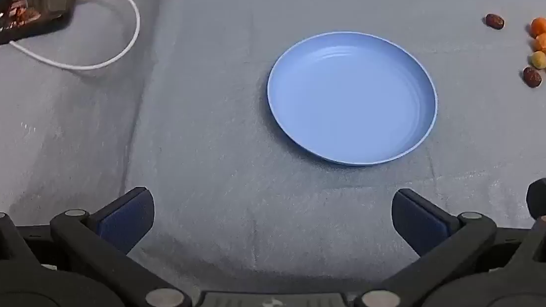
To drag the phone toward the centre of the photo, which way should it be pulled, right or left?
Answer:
Right
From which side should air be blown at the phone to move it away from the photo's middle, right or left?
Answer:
Right
